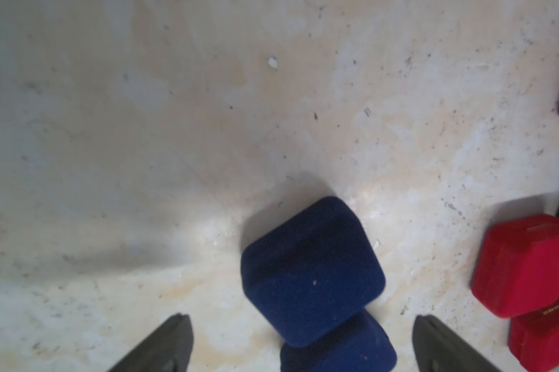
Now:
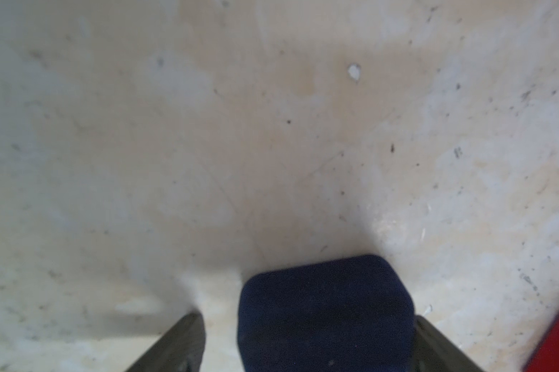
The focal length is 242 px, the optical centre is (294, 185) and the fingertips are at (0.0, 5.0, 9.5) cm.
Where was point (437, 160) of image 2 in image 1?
[353, 120]
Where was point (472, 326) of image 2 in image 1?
[417, 253]
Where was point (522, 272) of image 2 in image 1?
[445, 201]
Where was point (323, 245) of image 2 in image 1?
[279, 201]
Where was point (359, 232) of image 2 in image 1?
[305, 187]
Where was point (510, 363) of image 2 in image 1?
[458, 281]
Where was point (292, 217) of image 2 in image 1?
[249, 183]
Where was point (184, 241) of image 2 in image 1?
[167, 215]
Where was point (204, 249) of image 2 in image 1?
[184, 219]
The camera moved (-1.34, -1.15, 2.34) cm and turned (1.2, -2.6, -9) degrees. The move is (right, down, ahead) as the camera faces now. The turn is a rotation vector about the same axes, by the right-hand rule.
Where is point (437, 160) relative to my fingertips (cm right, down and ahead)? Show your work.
Match in image 1: (353, 120)
Lens distortion: small
With the camera's turn undone = (353, 120) rotated by (-1.2, 2.6, 9) degrees = (374, 136)
Disparity in x = 374 - 437 = -63 px
Pixels from centre = 374 - 294 = 80 px
Depth = (focal length × move right - pixels from centre × move ahead) / disparity = (242 × (-1.34) - 80 × 2.34) / (-63) = (-324.28 - 187.2) / (-63) = -511.48 / (-63) = 8.1 cm
Right of the camera = (x - centre x) × depth / focal length = (437 - 294) × 8.1 / 242 = 4.8 cm
Down from the camera = (y - centre y) × depth / focal length = (160 - 185) × 8.1 / 242 = -0.8 cm
From the fingertips = (right, down, depth) - fingertips = (4.8, -0.8, 8.1) - (0.0, 5.0, 9.5) = (4.8, -5.8, -1.4) cm
Would closing now pinch that exact spot? no
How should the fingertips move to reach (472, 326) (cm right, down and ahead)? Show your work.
Match in image 1: (417, 253)
Lens distortion: small
With the camera's turn undone = (417, 253) rotated by (-1.2, 2.6, 9) degrees = (419, 280)
Disparity in x = 419 - 472 = -53 px
Pixels from centre = 419 - 294 = 125 px
Depth = (focal length × move right - pixels from centre × move ahead) / disparity = (242 × (-1.34) - 125 × 2.34) / (-53) = (-324.28 - 292.5) / (-53) = -616.78 / (-53) = 11.6 cm
Right of the camera ≈ 8.6 cm
Down from the camera ≈ 6.3 cm
From the fingertips = (right, down, depth) - fingertips = (8.6, 6.3, 11.6) - (0.0, 5.0, 9.5) = (8.6, 1.3, 2.1) cm
Would closing now pinch that exact spot? no
